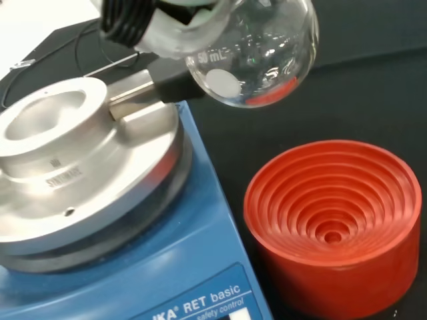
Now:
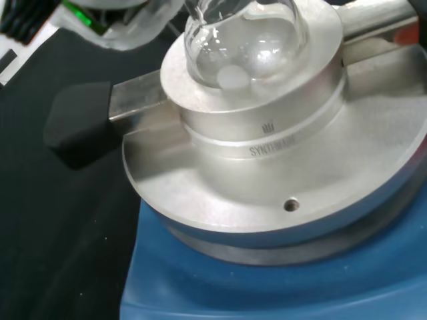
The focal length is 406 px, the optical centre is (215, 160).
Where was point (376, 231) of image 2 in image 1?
[145, 229]
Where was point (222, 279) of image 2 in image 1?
[35, 289]
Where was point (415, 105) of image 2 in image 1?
[163, 140]
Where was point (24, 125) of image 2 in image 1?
out of view
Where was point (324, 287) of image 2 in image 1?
[107, 275]
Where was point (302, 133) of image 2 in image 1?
[85, 165]
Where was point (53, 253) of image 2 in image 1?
out of view
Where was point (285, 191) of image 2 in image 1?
[69, 205]
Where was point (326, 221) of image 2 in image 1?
[94, 219]
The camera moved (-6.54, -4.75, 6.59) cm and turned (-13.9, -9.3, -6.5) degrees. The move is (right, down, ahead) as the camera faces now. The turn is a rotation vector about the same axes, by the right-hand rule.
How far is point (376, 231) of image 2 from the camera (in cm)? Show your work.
Match in image 1: (145, 229)
Lens distortion: small
Without the rotation = (145, 229) rotated by (13.9, 9.3, 6.5) degrees = (210, 125)
Shift in x = 210 - 376 = -166 px
Pixels from centre = 210 - 215 = -5 px
Depth = (focal length * move right - pixels from centre * move ahead) / shift = (406 * (-6.54) - (-5) * 6.59) / (-166) = (-2655.24 - (-32.95)) / (-166) = -2622.29 / (-166) = 15.8 cm
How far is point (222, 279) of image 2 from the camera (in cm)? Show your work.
Match in image 1: (35, 289)
Lens distortion: small
Without the rotation = (35, 289) rotated by (13.9, 9.3, 6.5) degrees = (108, 167)
Shift in x = 108 - 222 = -114 px
Pixels from centre = 108 - 215 = -107 px
Depth = (focal length * move right - pixels from centre * move ahead) / shift = (406 * (-6.54) - (-107) * 6.59) / (-114) = (-2655.24 - (-705.13)) / (-114) = -1950.11 / (-114) = 17.1 cm
